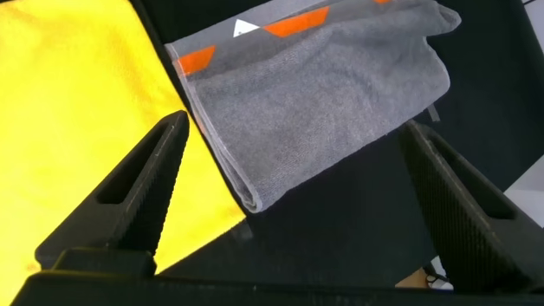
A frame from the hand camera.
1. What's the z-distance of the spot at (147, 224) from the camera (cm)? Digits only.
8.5
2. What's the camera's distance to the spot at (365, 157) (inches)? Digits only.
14.0
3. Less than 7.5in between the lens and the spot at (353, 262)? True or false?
false
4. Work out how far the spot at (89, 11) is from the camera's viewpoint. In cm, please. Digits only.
24.8
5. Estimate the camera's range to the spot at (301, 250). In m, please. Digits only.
0.315
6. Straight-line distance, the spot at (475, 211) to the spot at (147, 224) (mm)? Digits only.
96
